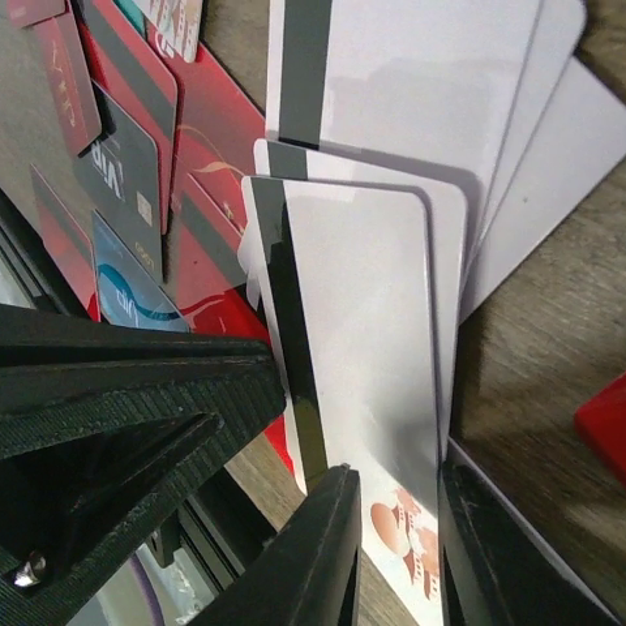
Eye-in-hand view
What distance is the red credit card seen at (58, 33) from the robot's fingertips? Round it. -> 0.19 metres.
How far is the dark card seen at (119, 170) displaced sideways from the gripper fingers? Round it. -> 0.10 metres to the left.
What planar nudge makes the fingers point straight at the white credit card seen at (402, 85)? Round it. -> 0.00 metres to the right / 0.07 metres up.
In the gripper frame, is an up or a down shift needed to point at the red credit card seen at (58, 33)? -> Up.
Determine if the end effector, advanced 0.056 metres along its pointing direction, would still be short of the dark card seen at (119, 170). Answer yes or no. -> Yes.
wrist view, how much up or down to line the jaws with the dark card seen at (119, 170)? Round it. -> 0.04 metres up.
